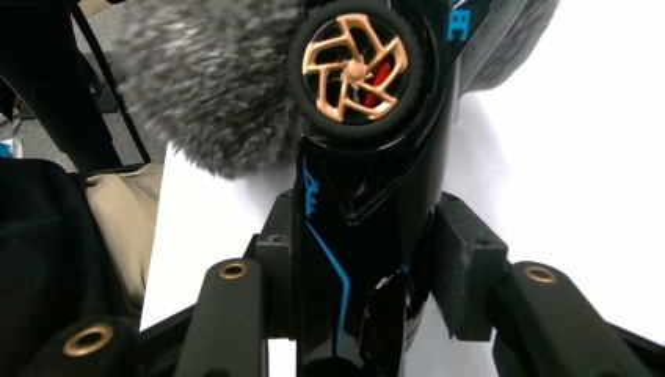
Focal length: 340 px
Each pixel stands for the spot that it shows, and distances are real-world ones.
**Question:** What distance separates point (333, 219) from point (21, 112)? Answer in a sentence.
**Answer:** A straight line from point (333, 219) to point (21, 112) would be 1.407m long.

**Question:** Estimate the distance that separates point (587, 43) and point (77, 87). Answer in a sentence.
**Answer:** The estimated distance from point (77, 87) to point (587, 43) is 0.487m.

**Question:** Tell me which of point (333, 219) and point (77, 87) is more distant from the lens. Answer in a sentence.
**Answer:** Comparing point (77, 87) and point (333, 219), the more distant object is point (77, 87).

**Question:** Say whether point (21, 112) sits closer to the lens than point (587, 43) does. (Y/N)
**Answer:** N

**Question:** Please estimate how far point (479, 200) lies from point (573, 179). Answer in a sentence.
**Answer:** Point (573, 179) lies at a distance from point (479, 200) of about 0.058m.

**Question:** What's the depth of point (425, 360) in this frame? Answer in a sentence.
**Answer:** The photo places point (425, 360) at a depth of 0.143m.

